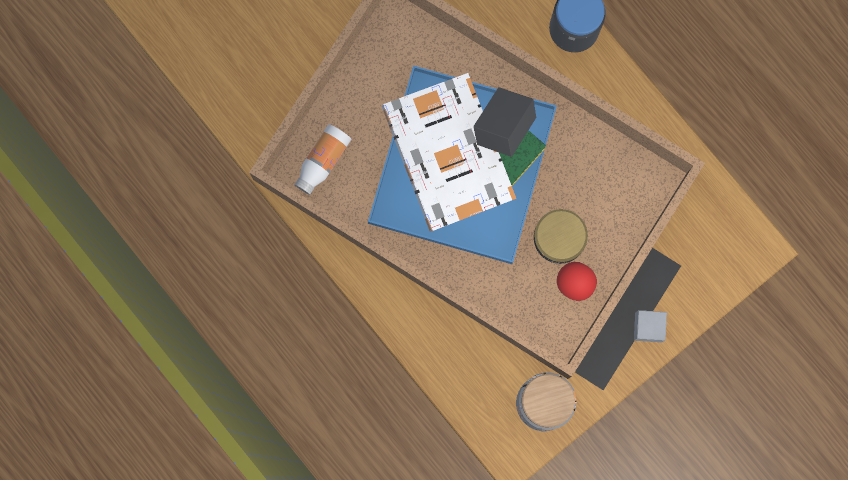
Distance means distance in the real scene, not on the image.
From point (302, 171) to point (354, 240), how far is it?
0.143m

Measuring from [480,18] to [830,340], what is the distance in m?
1.187

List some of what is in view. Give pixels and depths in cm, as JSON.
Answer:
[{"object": "jar", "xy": [576, 23], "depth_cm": 282.6}, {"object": "can", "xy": [560, 236], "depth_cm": 286.5}]

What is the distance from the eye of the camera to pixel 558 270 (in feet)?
9.491

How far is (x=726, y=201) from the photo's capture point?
114.65 inches

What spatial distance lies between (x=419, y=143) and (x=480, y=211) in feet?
0.473

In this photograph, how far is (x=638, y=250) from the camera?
9.468 ft

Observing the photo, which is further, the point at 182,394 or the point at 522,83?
the point at 522,83

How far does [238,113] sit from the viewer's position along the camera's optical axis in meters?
2.927

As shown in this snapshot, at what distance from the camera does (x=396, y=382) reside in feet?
12.032

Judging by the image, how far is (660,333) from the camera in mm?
2838

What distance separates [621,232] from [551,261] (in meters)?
0.125

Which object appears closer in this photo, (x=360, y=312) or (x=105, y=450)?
(x=360, y=312)

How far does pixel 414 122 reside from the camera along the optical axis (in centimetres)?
282.5

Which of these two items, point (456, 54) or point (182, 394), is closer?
point (182, 394)

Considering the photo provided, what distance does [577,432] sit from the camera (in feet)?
9.389

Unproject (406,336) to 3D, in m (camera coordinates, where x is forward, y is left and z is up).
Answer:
(2.881, 0.028, -0.155)

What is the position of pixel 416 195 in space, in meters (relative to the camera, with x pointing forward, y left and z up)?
(2.835, 0.012, 0.070)
